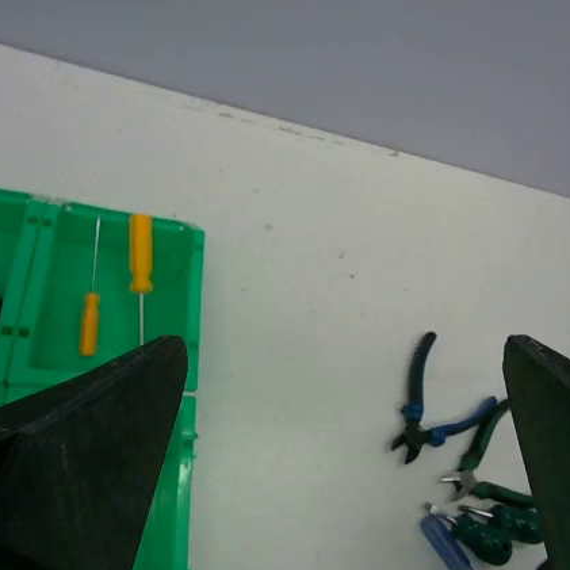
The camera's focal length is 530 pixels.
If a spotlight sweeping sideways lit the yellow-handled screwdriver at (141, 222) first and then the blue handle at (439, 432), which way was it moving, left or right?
right
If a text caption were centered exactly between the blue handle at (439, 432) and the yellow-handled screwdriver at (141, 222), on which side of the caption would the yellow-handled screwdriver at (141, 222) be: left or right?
left
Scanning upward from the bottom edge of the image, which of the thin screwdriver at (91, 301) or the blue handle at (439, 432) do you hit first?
the blue handle
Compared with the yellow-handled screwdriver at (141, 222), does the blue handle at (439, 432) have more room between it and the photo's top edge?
yes
